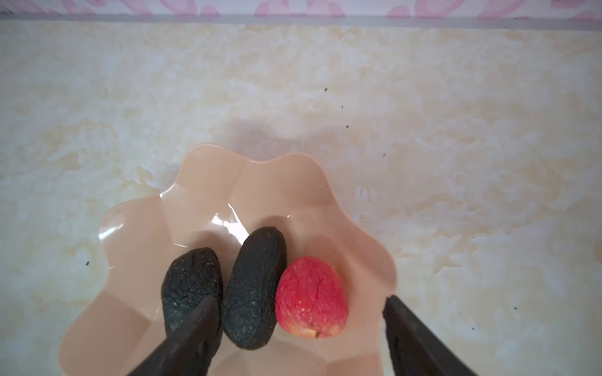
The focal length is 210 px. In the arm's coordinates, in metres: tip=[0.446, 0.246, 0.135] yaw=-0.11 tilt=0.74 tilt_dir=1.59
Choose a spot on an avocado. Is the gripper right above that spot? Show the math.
Avocado: at (260, 264)
Where the gripper would land: (306, 286)
Gap right in the picture ≈ -0.039 m
Gap up in the picture ≈ 0.013 m
Picture right, in the arm's axes = (cos(yaw), sin(yaw)) = (cos(-0.11), sin(-0.11)) = (0.994, -0.110)
Picture up, in the arm's axes = (-sin(yaw), cos(yaw)) = (0.110, 0.994)
Move = gap right × picture right + gap up × picture up = -0.039 × (0.994, -0.110) + 0.013 × (0.110, 0.994) = (-0.037, 0.017) m
Goal = tip + move = (0.446, 0.246) + (-0.037, 0.017) = (0.409, 0.263) m
Length of the move = √((-0.037)² + 0.017²) = 0.041 m
Lined up (within 0.02 m)? 0.041 ≥ 0.02, so no
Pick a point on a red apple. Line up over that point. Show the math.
Red apple: at (312, 303)
Where the gripper would land: (306, 286)
Gap right in the picture ≈ 0.005 m
Gap up in the picture ≈ -0.010 m
Picture right, in the arm's axes = (cos(yaw), sin(yaw)) = (cos(-0.11), sin(-0.11)) = (0.994, -0.110)
Picture up, in the arm's axes = (-sin(yaw), cos(yaw)) = (0.110, 0.994)
Move = gap right × picture right + gap up × picture up = 0.005 × (0.994, -0.110) + (-0.010) × (0.110, 0.994) = (0.004, -0.010) m
Goal = tip + move = (0.446, 0.246) + (0.004, -0.010) = (0.450, 0.236) m
Length of the move = √(0.004² + (-0.010)²) = 0.011 m
Lined up before moving (within 0.02 m)? 0.011 < 0.02, so yes
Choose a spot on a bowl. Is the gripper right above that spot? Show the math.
Bowl: at (230, 195)
Where the gripper would land: (306, 286)
Gap right in the picture ≈ -0.077 m
Gap up in the picture ≈ 0.074 m
Picture right, in the arm's axes = (cos(yaw), sin(yaw)) = (cos(-0.11), sin(-0.11)) = (0.994, -0.110)
Picture up, in the arm's axes = (-sin(yaw), cos(yaw)) = (0.110, 0.994)
Move = gap right × picture right + gap up × picture up = -0.077 × (0.994, -0.110) + 0.074 × (0.110, 0.994) = (-0.068, 0.082) m
Goal = tip + move = (0.446, 0.246) + (-0.068, 0.082) = (0.378, 0.328) m
Length of the move = √((-0.068)² + 0.082²) = 0.107 m
Lined up (within 0.02 m)? 0.107 ≥ 0.02, so no
